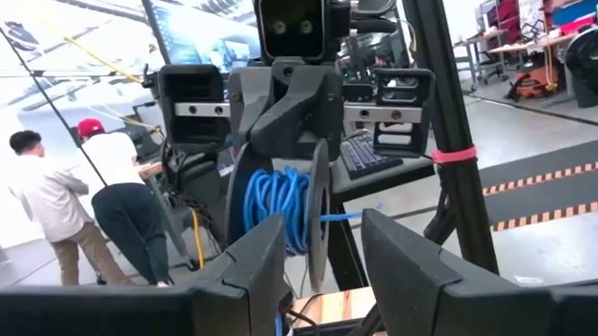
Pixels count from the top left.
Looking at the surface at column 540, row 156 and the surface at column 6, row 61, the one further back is the surface at column 6, row 61.
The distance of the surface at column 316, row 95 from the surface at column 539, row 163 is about 301 centimeters.
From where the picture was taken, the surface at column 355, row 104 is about 20 centimeters away.
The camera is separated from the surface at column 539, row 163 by 248 centimeters.
